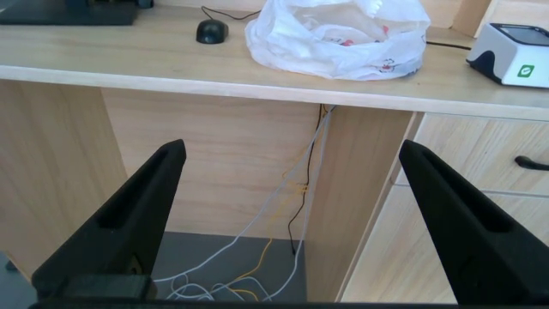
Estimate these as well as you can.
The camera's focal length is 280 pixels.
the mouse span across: 6 centimetres.
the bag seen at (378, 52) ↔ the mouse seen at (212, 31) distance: 31 centimetres.
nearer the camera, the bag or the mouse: The bag.
